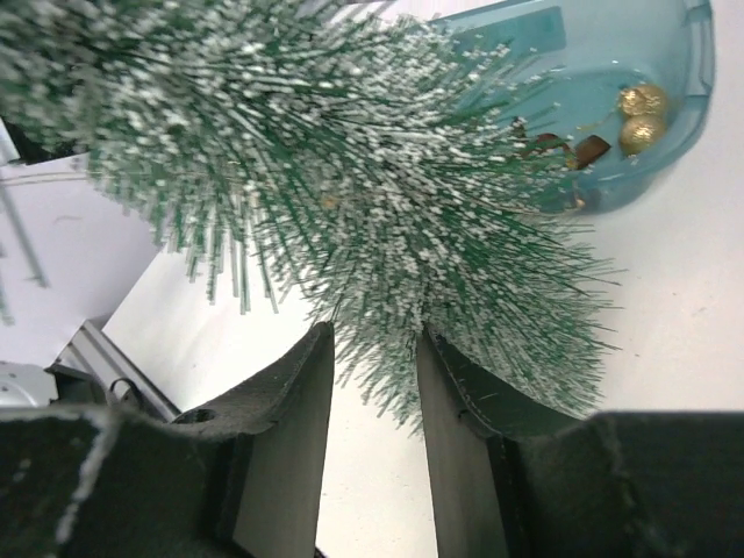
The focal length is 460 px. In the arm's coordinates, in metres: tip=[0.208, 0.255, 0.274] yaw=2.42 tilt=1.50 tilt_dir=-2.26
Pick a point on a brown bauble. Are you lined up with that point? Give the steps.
Brown bauble: at (642, 130)
Where the gripper would land if lowered straight down: (536, 477)
Gap right in the image: about 0.152 m
Gap up in the image: about 0.263 m
Image right, in the arm's axes = (cos(yaw), sin(yaw)) = (cos(2.42), sin(2.42)) = (-0.751, 0.661)
Image up, in the arm's axes = (-sin(yaw), cos(yaw)) = (-0.661, -0.751)
Move = gap right * image right + gap up * image up = 0.152 * (-0.751, 0.661) + 0.263 * (-0.661, -0.751) = (-0.288, -0.097) m
Target = tip + move = (0.208, 0.255) + (-0.288, -0.097) = (-0.080, 0.158) m
Distance to move = sqrt((-0.288)^2 + (-0.097)^2) = 0.304 m
Lined up (within 0.02 m)? 0.304 >= 0.02, so no
